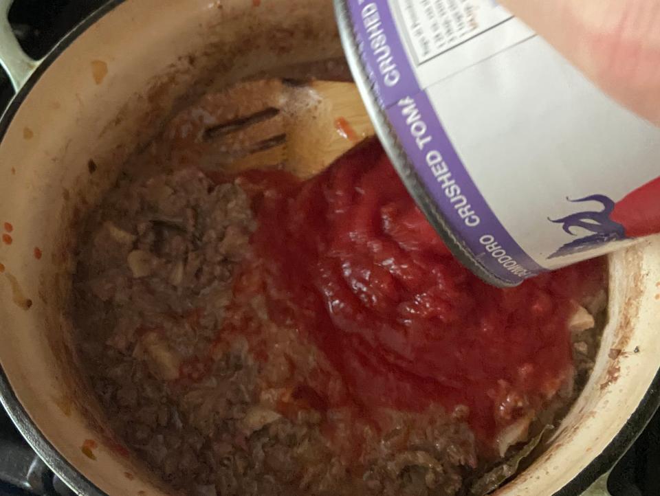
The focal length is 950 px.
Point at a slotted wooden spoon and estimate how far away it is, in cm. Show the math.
Position in the image: (273, 126)
Opposite edges: (170, 137), (368, 116)
Apparent span = √((368 - 170)² + (137 - 116)²) = 199 px
Real span ≈ 8.0 cm
Depth = focal length × real span / apparent span = 950 × 8.0 / 199 = 38.2 cm
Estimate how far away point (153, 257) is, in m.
0.356
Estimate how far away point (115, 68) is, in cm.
34.0
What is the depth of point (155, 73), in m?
0.358
